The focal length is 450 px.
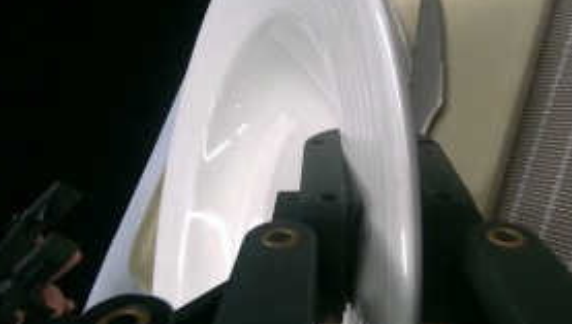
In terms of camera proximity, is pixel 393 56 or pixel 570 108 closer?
pixel 393 56

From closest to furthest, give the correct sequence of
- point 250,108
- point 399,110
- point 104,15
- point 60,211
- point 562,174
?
point 399,110, point 562,174, point 250,108, point 60,211, point 104,15

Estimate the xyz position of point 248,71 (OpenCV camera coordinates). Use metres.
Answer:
(-0.017, -0.042, 0.211)

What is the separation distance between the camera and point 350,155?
98 millimetres

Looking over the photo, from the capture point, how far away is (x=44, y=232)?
41.8cm

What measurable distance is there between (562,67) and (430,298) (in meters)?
0.13

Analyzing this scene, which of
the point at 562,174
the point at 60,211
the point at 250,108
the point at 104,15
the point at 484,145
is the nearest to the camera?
the point at 562,174

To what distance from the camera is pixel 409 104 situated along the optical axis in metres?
0.08

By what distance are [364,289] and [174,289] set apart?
0.578 ft

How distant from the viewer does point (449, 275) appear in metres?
0.08

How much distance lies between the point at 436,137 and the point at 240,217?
0.10 metres

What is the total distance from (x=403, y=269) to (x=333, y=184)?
2.5 cm

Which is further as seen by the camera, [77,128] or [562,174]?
[77,128]

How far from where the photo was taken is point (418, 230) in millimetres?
70

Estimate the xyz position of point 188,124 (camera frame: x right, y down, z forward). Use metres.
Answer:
(-0.051, -0.020, 0.248)

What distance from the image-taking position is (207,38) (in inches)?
9.08

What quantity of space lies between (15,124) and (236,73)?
919mm

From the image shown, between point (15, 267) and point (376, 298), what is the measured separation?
1.231 ft

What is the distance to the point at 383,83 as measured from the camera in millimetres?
78

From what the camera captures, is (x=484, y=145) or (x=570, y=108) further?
(x=484, y=145)

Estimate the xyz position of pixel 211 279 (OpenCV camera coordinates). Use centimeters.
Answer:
(-3.5, 5.7, 22.4)

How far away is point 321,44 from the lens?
146 mm

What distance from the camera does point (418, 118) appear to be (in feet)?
0.69
